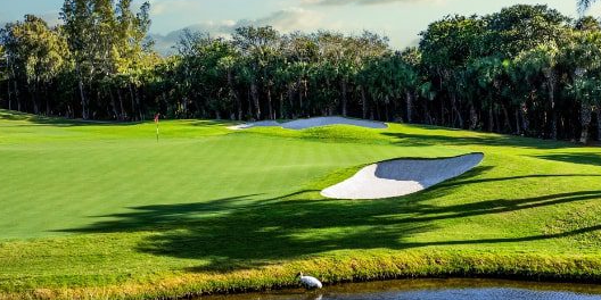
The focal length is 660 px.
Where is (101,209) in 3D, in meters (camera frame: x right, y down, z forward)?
(-6.39, 1.92, 21.53)

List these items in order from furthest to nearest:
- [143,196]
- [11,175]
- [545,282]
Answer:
[11,175] → [143,196] → [545,282]

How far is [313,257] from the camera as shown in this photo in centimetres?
1628

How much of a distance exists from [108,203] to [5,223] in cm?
349

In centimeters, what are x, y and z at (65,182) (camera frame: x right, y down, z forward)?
(-932, 128, 2652)

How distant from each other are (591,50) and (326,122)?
75.7ft

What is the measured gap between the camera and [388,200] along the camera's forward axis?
22575 millimetres

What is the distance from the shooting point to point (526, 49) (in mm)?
69901

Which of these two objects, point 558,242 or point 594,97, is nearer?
point 558,242

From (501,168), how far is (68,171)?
18.4m

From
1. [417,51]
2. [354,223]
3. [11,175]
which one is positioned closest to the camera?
[354,223]

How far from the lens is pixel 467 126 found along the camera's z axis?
75.8m

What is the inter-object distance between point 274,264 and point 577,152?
2651 centimetres

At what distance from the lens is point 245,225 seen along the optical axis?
19.5 m

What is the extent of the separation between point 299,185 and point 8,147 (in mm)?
23247

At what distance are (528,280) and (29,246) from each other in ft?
40.3

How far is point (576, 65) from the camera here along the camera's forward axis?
53.9 meters

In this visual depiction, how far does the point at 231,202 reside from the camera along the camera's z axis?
22.4 m

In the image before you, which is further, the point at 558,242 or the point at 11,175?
the point at 11,175

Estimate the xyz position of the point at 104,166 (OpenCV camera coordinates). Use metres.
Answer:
(-9.01, 0.75, 30.63)

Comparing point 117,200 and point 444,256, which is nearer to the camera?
point 444,256

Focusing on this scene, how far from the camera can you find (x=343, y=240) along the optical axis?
1790cm

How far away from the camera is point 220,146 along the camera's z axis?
3846cm
